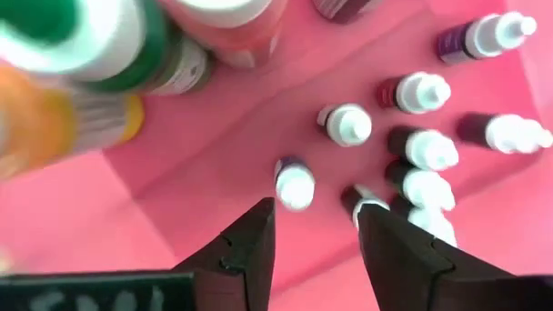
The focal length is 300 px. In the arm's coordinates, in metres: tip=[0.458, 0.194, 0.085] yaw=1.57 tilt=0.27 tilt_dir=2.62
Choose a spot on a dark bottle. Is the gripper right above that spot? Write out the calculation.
Dark bottle: pixel (295, 184)
Where the gripper would land: (312, 201)
Offset right in the image: about -0.007 m
Offset up in the image: about 0.007 m
Image right, in the arm's axes = (cos(yaw), sin(yaw)) = (cos(1.57), sin(1.57)) = (0.001, 1.000)
Image up, in the arm's axes = (-sin(yaw), cos(yaw)) = (-1.000, 0.001)
Move = offset right * image right + offset up * image up = -0.007 * (0.001, 1.000) + 0.007 * (-1.000, 0.001) = (-0.007, -0.007) m
New position = tip + move = (0.458, 0.194) + (-0.007, -0.007) = (0.451, 0.187) m
Length of the move = sqrt((-0.007)^2 + (-0.007)^2) = 0.010 m
Lined up (within 0.02 m)? 0.010 < 0.02, so yes
